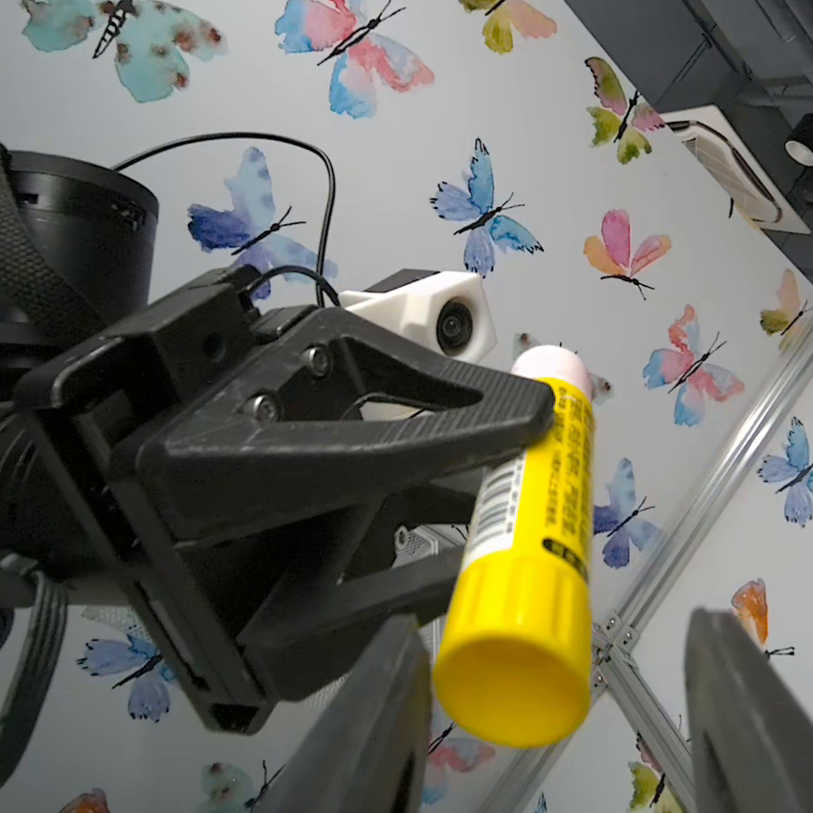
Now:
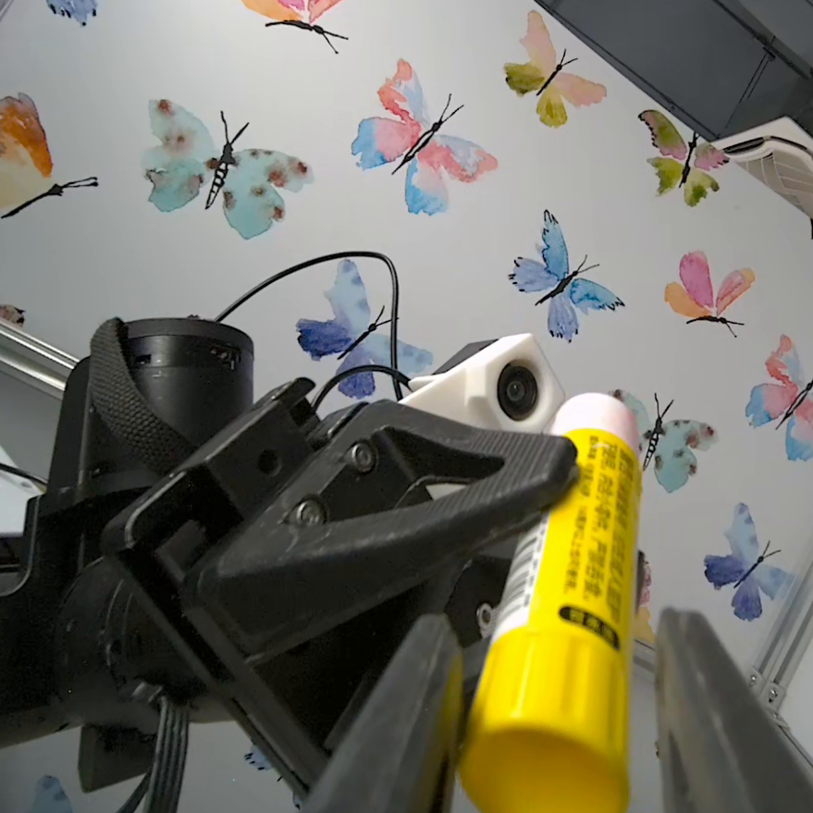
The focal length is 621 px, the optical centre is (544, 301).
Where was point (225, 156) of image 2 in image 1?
[123, 2]
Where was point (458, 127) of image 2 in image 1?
[397, 29]
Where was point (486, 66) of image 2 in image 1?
out of view
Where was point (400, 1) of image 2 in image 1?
out of view
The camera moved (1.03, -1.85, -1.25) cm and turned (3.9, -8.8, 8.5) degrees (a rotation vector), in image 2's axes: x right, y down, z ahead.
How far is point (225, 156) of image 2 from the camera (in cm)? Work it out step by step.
Same point in image 1: (123, 2)
Lens distortion: small, but non-square pixels can throw off triangulation
Estimated depth ≈ 60.9 cm
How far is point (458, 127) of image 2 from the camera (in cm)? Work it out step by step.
Same point in image 1: (397, 29)
Lens distortion: small, but non-square pixels can throw off triangulation
Estimated depth ≈ 68.1 cm
